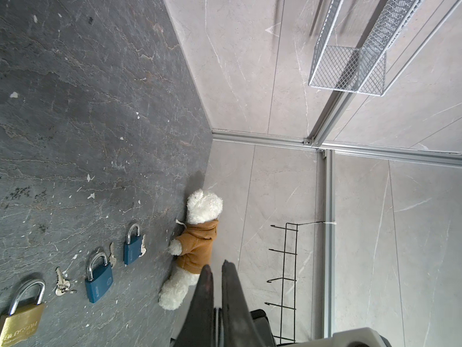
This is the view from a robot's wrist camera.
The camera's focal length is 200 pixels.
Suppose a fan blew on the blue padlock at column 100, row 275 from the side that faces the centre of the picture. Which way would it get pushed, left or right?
Left

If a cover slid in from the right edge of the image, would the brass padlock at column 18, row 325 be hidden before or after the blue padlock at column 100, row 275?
After

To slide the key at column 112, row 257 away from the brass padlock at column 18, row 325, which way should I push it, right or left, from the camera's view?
Right

